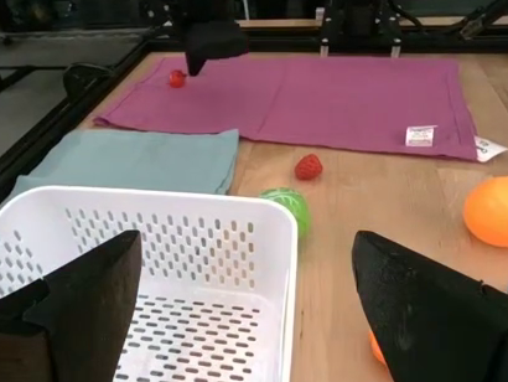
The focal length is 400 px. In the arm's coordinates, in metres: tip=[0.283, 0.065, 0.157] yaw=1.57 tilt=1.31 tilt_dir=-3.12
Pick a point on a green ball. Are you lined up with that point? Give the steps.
Green ball: pixel (290, 195)
Where the gripper would land if lowered straight down: below the picture
Gap right in the picture ≈ 0.042 m
Gap up in the picture ≈ 0.180 m
Picture right, in the arm's axes = (cos(yaw), sin(yaw)) = (cos(1.57), sin(1.57)) = (0.001, 1.000)
Picture up, in the arm's axes = (-sin(yaw), cos(yaw)) = (-1.000, 0.001)
Move = gap right × picture right + gap up × picture up = 0.042 × (0.001, 1.000) + 0.180 × (-1.000, 0.001) = (-0.180, 0.042) m
Target = tip + move = (0.283, 0.065) + (-0.180, 0.042) = (0.103, 0.107) m
Length of the move = √((-0.180)² + 0.042²) = 0.185 m
Lined up (within 0.02 m)? 0.185 ≥ 0.02, so no
